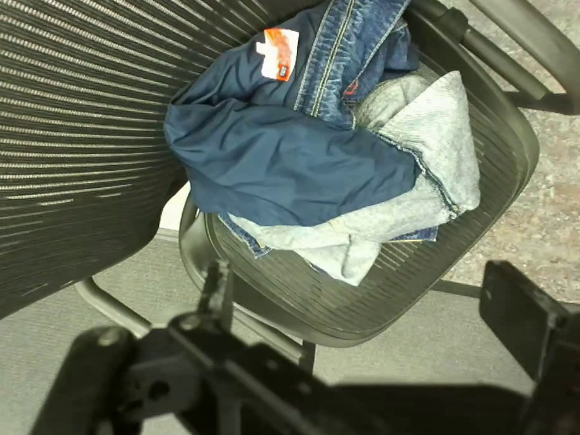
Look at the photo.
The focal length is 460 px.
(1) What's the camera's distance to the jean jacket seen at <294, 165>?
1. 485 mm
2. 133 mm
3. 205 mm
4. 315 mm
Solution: 1. 485 mm
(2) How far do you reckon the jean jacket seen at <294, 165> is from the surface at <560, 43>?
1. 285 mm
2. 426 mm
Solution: 1. 285 mm
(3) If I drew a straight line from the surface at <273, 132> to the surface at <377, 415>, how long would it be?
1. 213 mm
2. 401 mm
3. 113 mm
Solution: 2. 401 mm
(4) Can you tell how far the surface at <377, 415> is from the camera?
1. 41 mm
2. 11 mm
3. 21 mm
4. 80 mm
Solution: 4. 80 mm
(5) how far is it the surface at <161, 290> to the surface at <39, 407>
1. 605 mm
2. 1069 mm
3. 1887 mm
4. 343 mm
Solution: 1. 605 mm
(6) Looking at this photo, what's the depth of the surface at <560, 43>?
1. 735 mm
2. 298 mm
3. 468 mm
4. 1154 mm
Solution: 3. 468 mm
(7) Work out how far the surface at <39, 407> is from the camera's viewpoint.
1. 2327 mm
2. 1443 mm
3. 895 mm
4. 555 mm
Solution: 2. 1443 mm
